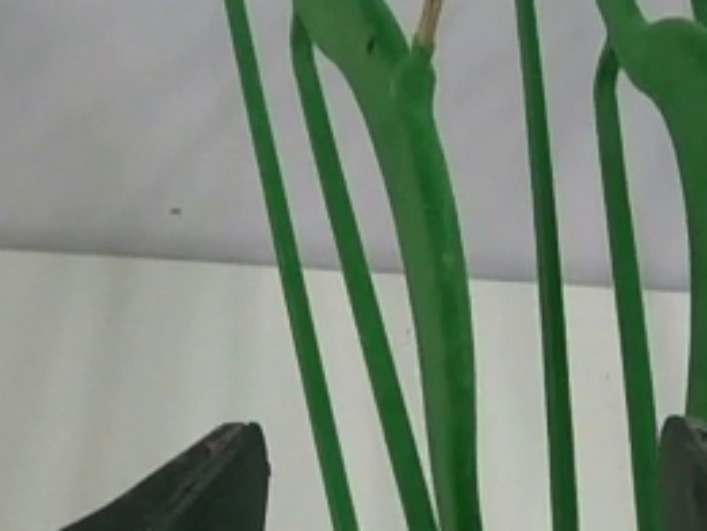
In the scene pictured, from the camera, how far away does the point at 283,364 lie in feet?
2.272

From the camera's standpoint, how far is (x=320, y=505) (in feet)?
2.096

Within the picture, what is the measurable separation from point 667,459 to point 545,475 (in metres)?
0.549

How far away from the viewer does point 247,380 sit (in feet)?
2.241

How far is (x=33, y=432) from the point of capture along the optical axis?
2.120ft

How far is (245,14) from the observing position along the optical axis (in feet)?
1.850

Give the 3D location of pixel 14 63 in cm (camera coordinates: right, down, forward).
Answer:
(-18.3, -10.9, 59.9)

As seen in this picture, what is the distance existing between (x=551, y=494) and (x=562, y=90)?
0.821 ft

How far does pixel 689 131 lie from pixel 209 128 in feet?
1.523

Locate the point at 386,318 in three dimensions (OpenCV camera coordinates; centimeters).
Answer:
(2.3, 3.6, 72.2)

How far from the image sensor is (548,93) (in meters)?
0.615

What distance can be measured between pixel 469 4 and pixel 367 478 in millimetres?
289

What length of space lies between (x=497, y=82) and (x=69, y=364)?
316 mm

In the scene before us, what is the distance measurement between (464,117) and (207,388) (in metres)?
0.233

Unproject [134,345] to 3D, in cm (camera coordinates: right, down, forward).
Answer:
(-13.8, 5.1, 68.9)

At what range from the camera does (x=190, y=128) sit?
64.0 centimetres

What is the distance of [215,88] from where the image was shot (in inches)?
24.15

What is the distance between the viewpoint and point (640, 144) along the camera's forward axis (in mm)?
649
